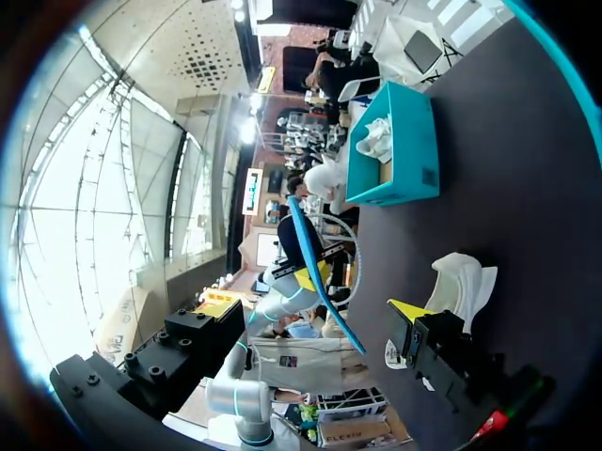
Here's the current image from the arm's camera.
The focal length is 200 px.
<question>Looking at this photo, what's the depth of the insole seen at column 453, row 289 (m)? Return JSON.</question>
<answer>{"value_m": 0.25}</answer>
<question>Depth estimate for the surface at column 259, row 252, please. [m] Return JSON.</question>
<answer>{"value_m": 6.59}</answer>
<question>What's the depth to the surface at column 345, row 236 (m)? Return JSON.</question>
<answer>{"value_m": 2.85}</answer>
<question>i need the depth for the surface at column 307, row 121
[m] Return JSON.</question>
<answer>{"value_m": 4.35}</answer>
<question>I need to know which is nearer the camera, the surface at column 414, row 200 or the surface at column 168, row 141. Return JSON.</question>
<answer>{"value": "surface at column 414, row 200"}</answer>
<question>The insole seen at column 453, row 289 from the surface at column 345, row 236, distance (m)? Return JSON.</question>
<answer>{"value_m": 2.61}</answer>
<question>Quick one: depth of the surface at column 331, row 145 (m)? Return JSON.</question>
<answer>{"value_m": 4.57}</answer>
